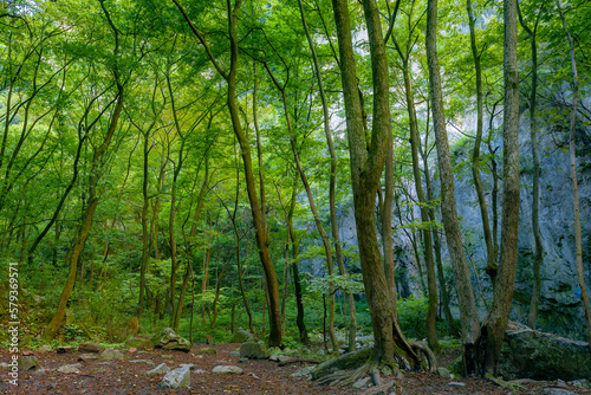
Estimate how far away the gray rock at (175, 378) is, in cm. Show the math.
Edge pixels: (161, 380), (190, 380)
Actual span ≈ 36.0 cm
Span in pixels = 190 - 161 = 29 px
Focal length ≈ 320 px
Depth = focal length × actual span / span in pixels = 320 × 36.0 / 29 = 397.2 cm
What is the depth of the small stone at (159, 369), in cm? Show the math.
Edge pixels: (147, 375), (166, 364)
Actual span ≈ 29.3 cm
Span in pixels = √((166 - 147)² + (375 - 364)²) = 22 px
Depth = focal length × actual span / span in pixels = 320 × 29.3 / 22 = 426.2 cm
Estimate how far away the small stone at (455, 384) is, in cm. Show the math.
Edge pixels: (447, 383), (465, 384)
Actual span ≈ 23.5 cm
Span in pixels = √((465 - 447)² + (384 - 383)²) = 18 px
Depth = focal length × actual span / span in pixels = 320 × 23.5 / 18 = 417.8 cm
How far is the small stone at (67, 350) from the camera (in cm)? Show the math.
Edge pixels: (55, 350), (75, 348)
Actual span ≈ 36.0 cm
Span in pixels = √((75 - 55)² + (350 - 348)²) = 20 px
Depth = focal length × actual span / span in pixels = 320 × 36.0 / 20 = 576.0 cm
